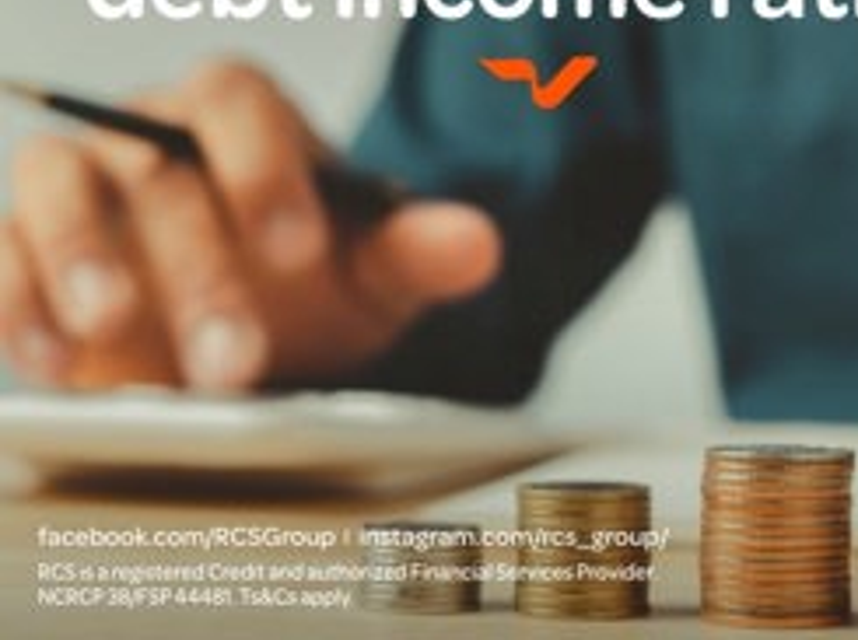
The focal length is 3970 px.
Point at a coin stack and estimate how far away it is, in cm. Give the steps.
Location: (779, 536)
Opposite edges: (775, 627), (779, 445)
Size in the image = √((779 - 775)² + (627 - 445)²) = 182 px
Physical size ≈ 2.8 cm
Distance = focal length × physical size / size in the image = 3970 × 2.8 / 182 = 61.1 cm
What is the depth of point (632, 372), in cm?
82.6
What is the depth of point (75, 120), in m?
0.77
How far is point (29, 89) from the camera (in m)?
0.77
